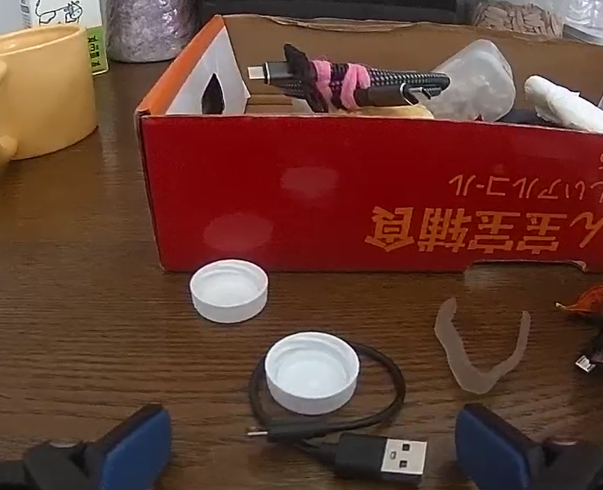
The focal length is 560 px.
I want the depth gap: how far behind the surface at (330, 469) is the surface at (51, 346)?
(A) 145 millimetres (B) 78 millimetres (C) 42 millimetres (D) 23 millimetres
C
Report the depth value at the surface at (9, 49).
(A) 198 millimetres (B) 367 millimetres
B
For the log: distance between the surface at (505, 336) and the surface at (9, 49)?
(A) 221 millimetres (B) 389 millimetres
B
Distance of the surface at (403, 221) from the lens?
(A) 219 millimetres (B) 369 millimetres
A
